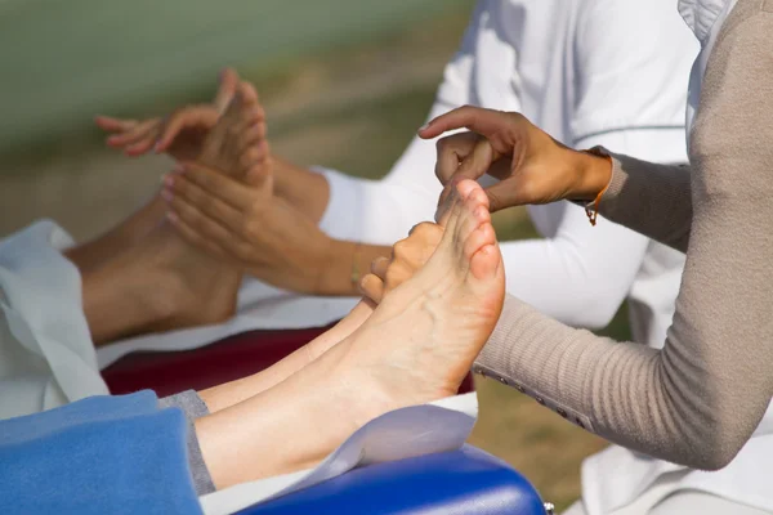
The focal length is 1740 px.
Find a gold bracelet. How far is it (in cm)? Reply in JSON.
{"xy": [598, 198], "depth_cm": 173.7}
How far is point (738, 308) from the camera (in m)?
1.425
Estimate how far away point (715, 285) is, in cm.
143.3
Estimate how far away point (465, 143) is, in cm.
174.7
